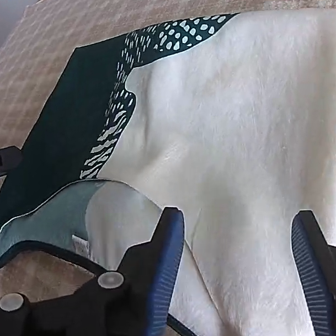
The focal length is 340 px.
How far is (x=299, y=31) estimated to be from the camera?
186mm

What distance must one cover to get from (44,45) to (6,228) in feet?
1.027

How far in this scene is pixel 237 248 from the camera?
0.168m

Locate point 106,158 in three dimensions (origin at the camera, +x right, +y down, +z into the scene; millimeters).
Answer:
(-42, -6, 231)

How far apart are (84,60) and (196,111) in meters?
0.169

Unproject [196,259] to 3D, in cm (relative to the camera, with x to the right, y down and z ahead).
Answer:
(1.4, 4.9, 17.8)

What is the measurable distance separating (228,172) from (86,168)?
0.107 m

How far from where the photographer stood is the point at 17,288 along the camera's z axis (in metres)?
0.261

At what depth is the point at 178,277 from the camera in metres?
0.181

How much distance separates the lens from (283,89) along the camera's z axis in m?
0.184

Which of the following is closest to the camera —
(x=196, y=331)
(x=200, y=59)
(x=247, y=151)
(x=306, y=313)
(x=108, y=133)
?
(x=306, y=313)

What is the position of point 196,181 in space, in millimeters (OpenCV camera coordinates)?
(16, 8, 196)

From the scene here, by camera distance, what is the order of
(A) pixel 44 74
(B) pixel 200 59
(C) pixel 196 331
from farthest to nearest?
(A) pixel 44 74 > (B) pixel 200 59 > (C) pixel 196 331

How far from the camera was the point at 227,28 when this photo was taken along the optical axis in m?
0.215

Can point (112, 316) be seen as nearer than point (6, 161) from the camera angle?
Yes

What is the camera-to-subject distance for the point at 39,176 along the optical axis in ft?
0.915

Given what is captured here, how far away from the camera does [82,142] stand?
27.0cm

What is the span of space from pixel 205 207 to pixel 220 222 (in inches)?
0.53

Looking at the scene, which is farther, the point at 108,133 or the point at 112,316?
the point at 108,133

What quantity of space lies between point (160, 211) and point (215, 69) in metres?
0.100

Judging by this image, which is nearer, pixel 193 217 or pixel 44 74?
pixel 193 217

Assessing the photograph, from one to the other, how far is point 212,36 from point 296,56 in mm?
63

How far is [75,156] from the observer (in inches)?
10.44
